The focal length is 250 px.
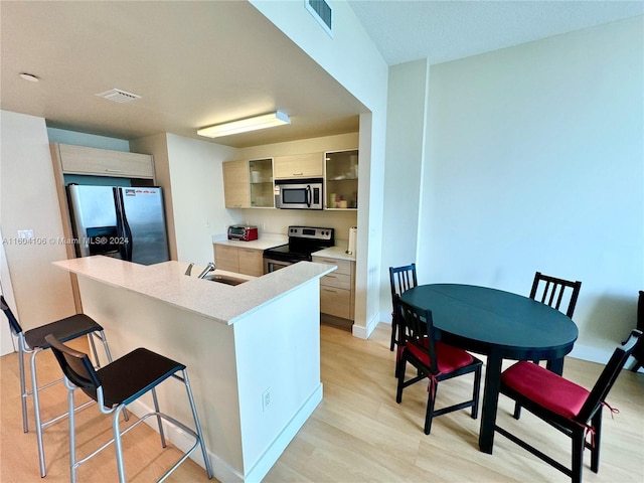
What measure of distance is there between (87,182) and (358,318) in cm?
378

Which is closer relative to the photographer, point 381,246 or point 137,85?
point 137,85

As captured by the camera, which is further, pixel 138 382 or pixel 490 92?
pixel 490 92

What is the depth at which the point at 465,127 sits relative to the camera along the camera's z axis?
272 cm

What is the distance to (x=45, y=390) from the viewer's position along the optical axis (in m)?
2.15

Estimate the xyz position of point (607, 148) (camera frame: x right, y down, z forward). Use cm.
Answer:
(249, -81, 221)

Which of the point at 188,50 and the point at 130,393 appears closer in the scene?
the point at 130,393

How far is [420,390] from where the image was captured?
2.14m

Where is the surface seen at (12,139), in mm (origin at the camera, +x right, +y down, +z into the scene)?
(-3033, -1001, 2490)

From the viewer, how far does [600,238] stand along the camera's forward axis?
2.31 metres

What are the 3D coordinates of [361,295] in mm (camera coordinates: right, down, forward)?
(450, 609, 2875)

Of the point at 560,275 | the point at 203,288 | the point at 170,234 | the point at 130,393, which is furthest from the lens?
the point at 170,234

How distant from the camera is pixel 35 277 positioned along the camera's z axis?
9.02ft

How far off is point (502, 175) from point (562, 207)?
1.95 ft

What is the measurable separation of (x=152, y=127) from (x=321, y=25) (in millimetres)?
2478

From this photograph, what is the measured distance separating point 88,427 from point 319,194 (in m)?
2.92

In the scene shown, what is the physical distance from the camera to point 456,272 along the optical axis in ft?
9.65

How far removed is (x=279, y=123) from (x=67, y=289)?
313 cm

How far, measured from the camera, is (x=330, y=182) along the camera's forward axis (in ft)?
10.8

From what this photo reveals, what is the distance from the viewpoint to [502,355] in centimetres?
150

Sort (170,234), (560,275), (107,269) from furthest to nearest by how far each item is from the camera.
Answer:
(170,234)
(560,275)
(107,269)

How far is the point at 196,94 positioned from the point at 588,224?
3654 mm

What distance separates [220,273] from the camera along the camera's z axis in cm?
216
